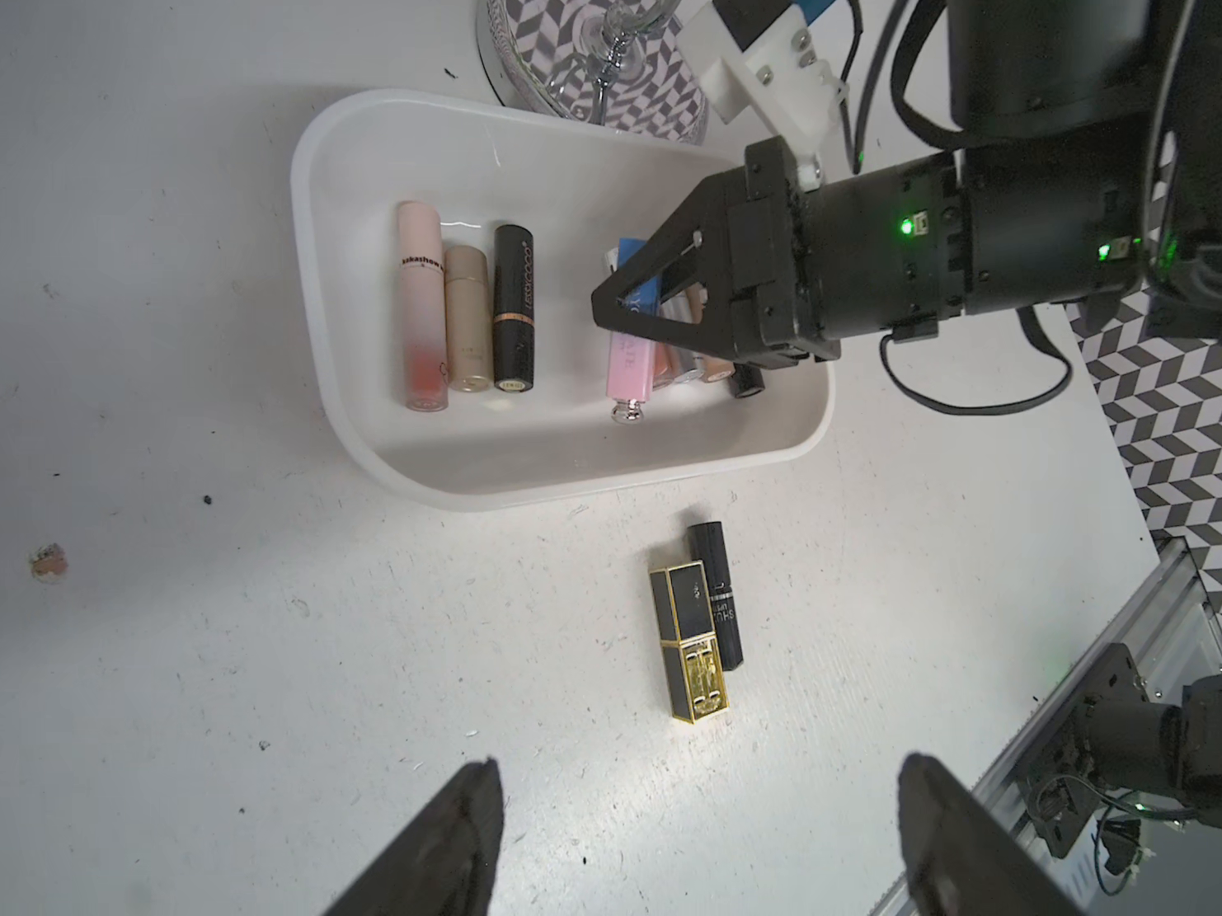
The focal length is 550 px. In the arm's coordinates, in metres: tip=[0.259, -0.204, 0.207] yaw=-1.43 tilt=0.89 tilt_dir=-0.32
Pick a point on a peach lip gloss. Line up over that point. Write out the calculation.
Peach lip gloss: at (414, 217)
Going straight down, the gripper lands at: (472, 688)
Offset right in the picture: about -0.052 m
Offset up in the picture: about 0.208 m
Picture right, in the arm's axes = (cos(yaw), sin(yaw)) = (cos(-1.43), sin(-1.43)) = (0.140, -0.990)
Picture up, in the arm's axes = (-sin(yaw), cos(yaw)) = (0.990, 0.140)
Move = offset right * picture right + offset up * picture up = -0.052 * (0.140, -0.990) + 0.208 * (0.990, 0.140) = (0.199, 0.081) m
New position = tip + move = (0.259, -0.204) + (0.199, 0.081) = (0.458, -0.123) m
Length of the move = sqrt(0.199^2 + 0.081^2) = 0.215 m
Lined up to begin with (within 0.02 m)? 0.215 >= 0.02, so no
